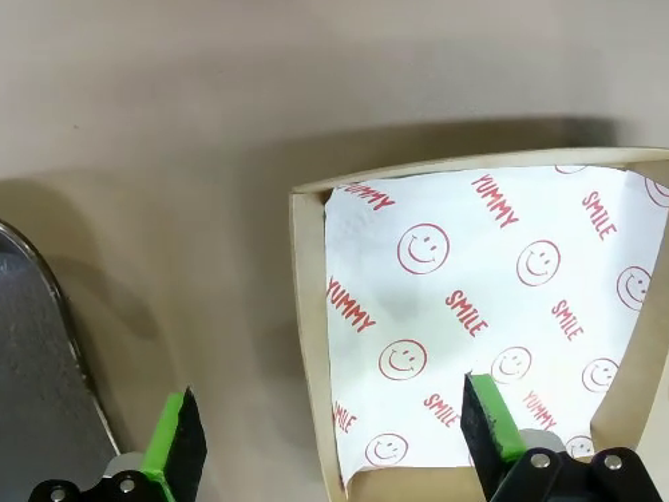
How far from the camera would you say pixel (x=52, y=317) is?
I'd say 6.1 inches.

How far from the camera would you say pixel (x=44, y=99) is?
I'd say 5.2 inches.

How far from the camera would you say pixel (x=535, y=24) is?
I'd say 5.3 inches.

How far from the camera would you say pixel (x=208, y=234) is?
I'd say 6.0 inches.

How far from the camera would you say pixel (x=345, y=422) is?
I'd say 6.9 inches.

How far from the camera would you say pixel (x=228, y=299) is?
I'd say 6.3 inches.

